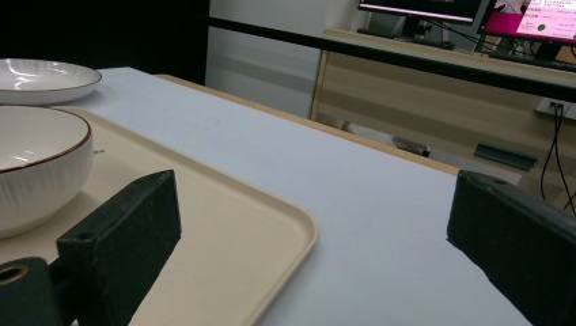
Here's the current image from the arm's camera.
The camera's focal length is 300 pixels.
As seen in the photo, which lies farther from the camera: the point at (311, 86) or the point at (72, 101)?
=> The point at (311, 86) is farther.
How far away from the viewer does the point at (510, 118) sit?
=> The camera is 44.5 inches from the point at (510, 118).
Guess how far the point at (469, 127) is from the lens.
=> The point at (469, 127) sits about 47.8 inches away.
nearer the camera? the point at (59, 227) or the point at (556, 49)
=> I'd say the point at (59, 227).
